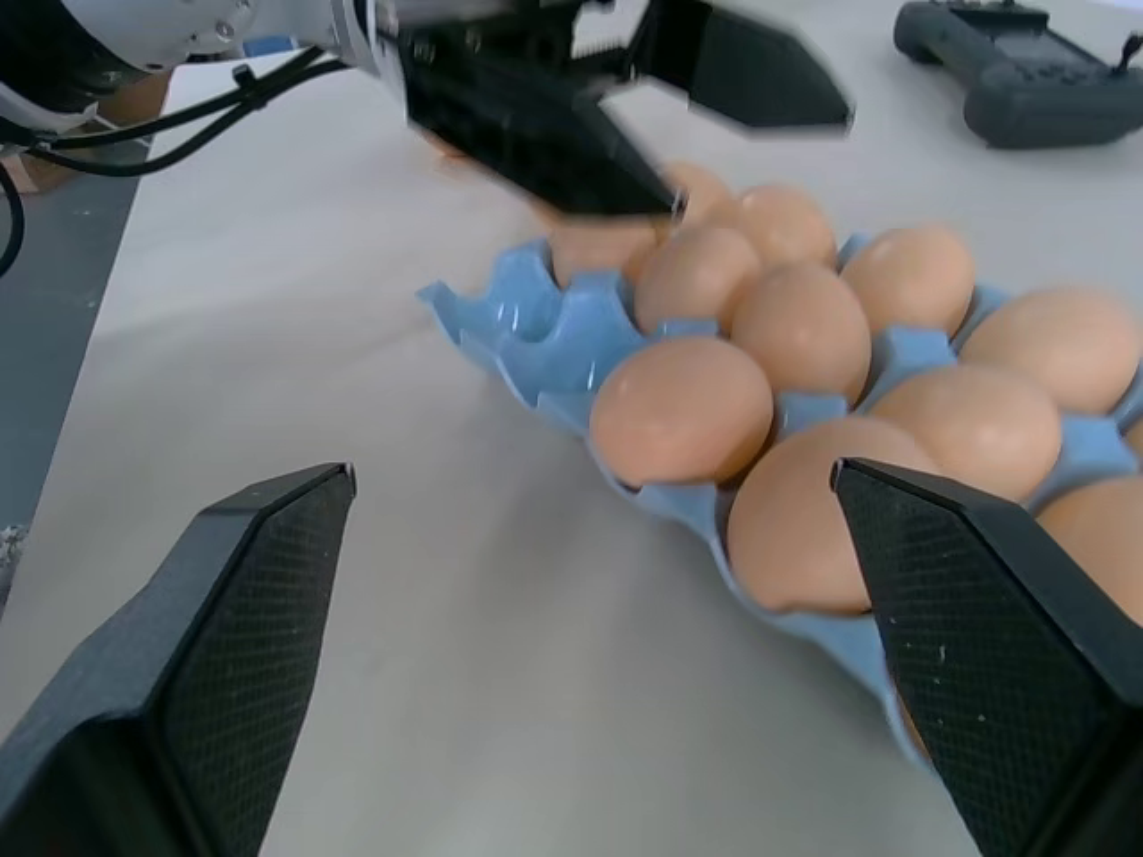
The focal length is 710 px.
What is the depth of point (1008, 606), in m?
0.065
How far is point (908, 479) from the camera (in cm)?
8.7
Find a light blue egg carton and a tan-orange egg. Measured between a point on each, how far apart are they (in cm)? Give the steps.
Light blue egg carton: pixel (549, 340), depth ≈ 21.5 cm
Tan-orange egg: pixel (799, 320), depth ≈ 20.2 cm
Offset across the image ≈ 7.2 cm
Depth offset = 21.5 - 20.2 = 1.3 cm
Straight-line distance = sqrt(offset across the image^2 + depth offset^2) = sqrt(7.2^2 + 1.3^2) = 7.3 cm
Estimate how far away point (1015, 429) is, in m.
0.170
